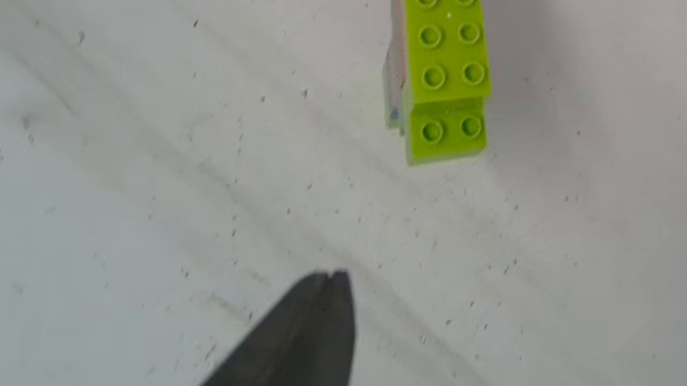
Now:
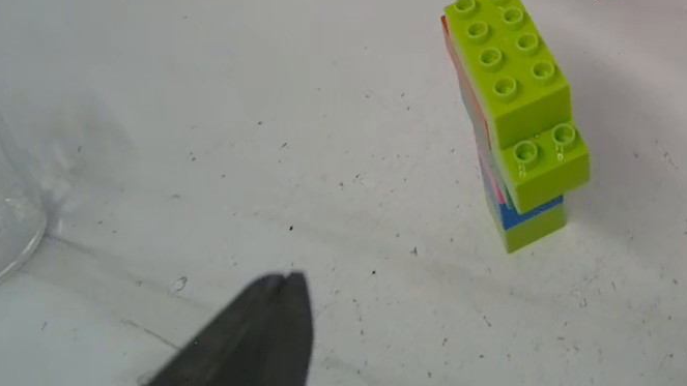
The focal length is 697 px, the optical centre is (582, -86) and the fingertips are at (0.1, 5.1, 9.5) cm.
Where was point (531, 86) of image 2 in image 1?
[456, 83]
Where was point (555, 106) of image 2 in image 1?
[472, 111]
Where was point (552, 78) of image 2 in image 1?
[478, 82]
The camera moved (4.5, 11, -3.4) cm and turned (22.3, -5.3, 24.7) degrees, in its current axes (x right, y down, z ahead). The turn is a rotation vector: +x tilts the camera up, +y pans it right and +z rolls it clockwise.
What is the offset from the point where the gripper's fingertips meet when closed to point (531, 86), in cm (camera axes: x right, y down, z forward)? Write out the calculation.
Same point in image 1: (456, 83)
Lens distortion: small
Without the rotation = (456, 83) rotated by (-22.3, 5.3, -24.7) degrees = (666, 441)
Shift in y = 441 - 86 = 355 px
Pixels from centre = 441 - (-86) = 527 px
Depth = (focal length * move down - pixels from centre * move ahead) / shift = (697 * 11 - 527 * (-3.4)) / 355 = (7667 - (-1791.8)) / 355 = 9458.8 / 355 = 26.6 cm
Right of the camera ~ -1.9 cm
Down from the camera ~ 6.1 cm
Offset = (right, down, depth) - fingertips = (-1.9, 6.1, 26.6) - (0.1, 5.1, 9.5) = (-2.0, 1.0, 17.1) cm
If I closed now, would that point be between the fingertips? no
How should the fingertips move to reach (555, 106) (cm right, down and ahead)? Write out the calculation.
Same point in image 1: (472, 111)
Lens distortion: small
Without the rotation = (472, 111) rotated by (-22.3, 5.3, -24.7) degrees = (698, 472)
Shift in y = 472 - 106 = 366 px
Pixels from centre = 472 - (-86) = 558 px
Depth = (focal length * move down - pixels from centre * move ahead) / shift = (697 * 11 - 558 * (-3.4)) / 366 = (7667 - (-1897.2)) / 366 = 9564.2 / 366 = 26.1 cm
Right of the camera ~ -1.0 cm
Down from the camera ~ 6.7 cm
Offset = (right, down, depth) - fingertips = (-1.0, 6.7, 26.1) - (0.1, 5.1, 9.5) = (-1.1, 1.6, 16.6) cm
If I closed now, would that point be between the fingertips? no
